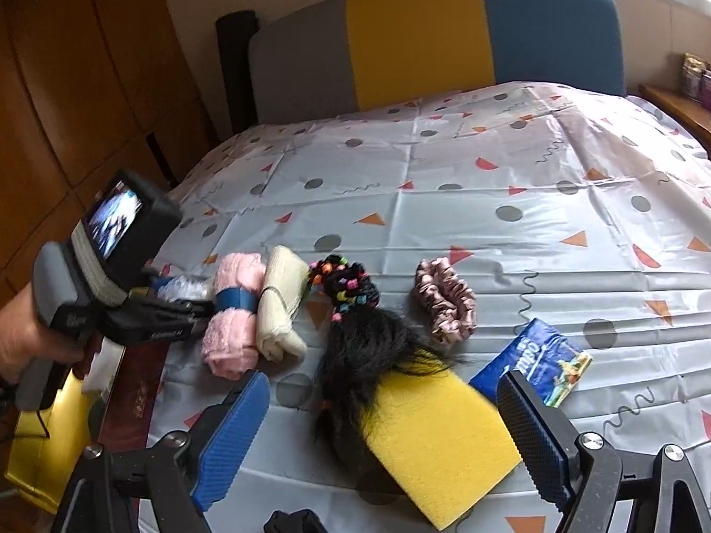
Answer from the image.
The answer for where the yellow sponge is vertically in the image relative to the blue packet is down.
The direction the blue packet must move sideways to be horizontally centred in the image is left.
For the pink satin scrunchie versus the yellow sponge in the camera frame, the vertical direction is up.
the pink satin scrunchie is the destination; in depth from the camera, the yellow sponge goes farther
